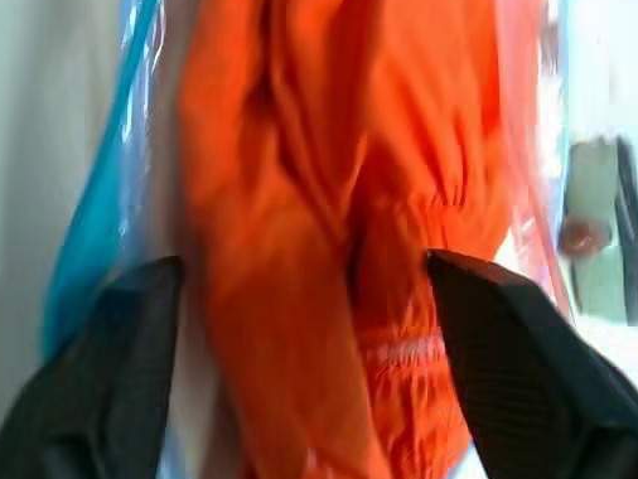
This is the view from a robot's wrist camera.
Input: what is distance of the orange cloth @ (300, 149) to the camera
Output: 10.3cm.
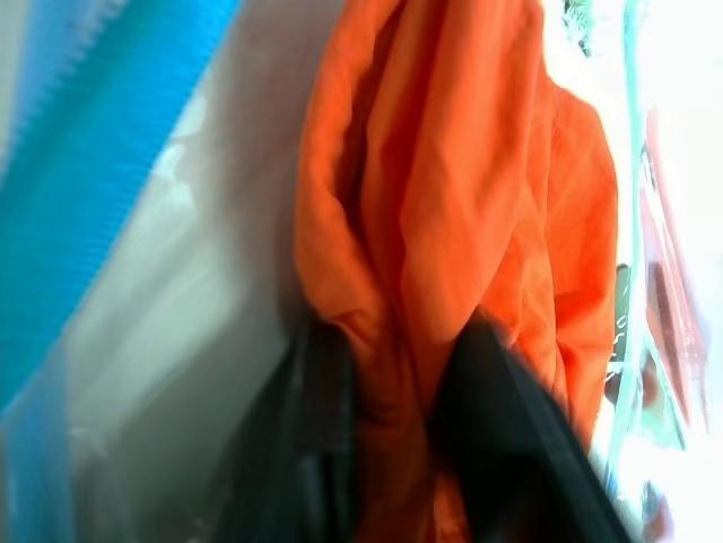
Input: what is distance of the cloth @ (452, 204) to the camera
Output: 7.2cm.
